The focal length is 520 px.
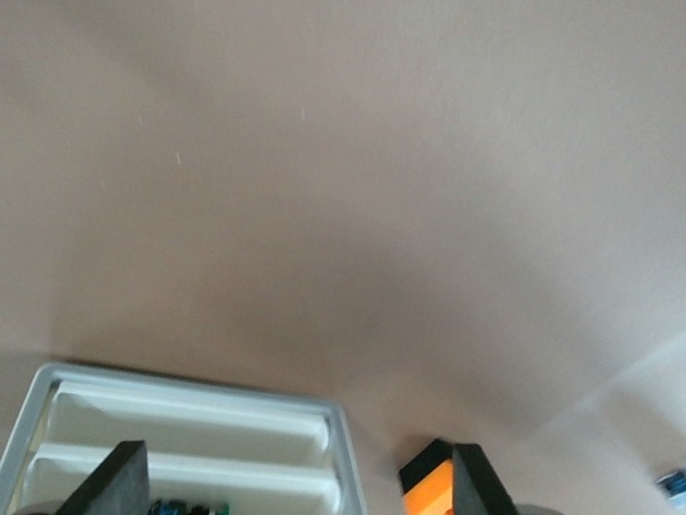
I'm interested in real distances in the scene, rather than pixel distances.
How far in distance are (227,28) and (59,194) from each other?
0.568ft

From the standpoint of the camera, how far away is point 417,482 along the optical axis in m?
0.588

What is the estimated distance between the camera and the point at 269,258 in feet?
1.422

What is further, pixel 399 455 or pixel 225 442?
pixel 399 455

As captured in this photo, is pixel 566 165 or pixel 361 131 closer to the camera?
pixel 361 131

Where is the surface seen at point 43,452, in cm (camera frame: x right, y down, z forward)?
(-22.9, 14.9, 38.4)

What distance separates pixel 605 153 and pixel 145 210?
36.9 centimetres

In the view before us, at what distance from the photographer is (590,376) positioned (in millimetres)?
573

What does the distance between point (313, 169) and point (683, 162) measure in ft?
1.026

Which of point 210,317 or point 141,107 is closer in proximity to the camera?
point 141,107

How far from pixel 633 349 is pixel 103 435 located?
0.545 meters

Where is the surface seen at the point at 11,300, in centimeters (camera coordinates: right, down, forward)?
(-27.4, 3.5, 41.8)

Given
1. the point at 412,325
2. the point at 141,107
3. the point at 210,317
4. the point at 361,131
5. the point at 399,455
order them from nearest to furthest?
1. the point at 141,107
2. the point at 361,131
3. the point at 210,317
4. the point at 412,325
5. the point at 399,455

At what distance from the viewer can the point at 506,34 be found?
364 mm

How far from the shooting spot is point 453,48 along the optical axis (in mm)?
365

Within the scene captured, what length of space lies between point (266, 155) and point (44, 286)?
0.705 feet

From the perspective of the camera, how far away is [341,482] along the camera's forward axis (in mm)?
464

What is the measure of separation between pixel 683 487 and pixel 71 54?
87.6cm

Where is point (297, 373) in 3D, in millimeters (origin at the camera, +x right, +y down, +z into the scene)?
(-45, 115, 509)

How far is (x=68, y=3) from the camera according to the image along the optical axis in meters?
0.315

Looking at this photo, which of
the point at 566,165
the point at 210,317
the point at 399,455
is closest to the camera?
the point at 566,165

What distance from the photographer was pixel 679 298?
527 millimetres

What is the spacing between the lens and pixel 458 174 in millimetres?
417
